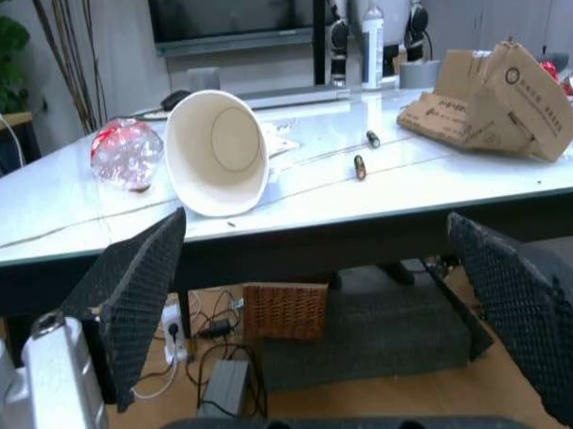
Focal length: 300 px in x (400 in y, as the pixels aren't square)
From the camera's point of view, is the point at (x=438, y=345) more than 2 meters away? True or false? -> False.
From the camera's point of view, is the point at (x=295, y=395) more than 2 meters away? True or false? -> False.
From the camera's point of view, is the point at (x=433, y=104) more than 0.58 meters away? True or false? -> False.
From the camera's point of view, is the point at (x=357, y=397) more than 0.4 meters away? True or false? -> True.
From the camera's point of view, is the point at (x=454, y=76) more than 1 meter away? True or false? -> False.
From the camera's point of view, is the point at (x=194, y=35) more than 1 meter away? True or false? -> True.
